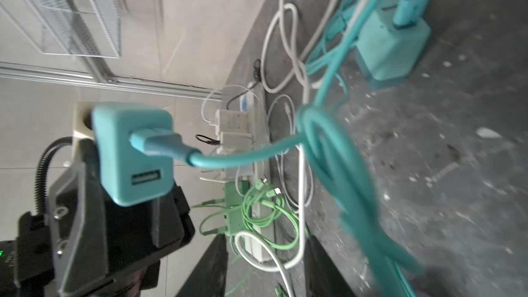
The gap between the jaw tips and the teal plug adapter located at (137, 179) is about sixty-five millimetres.
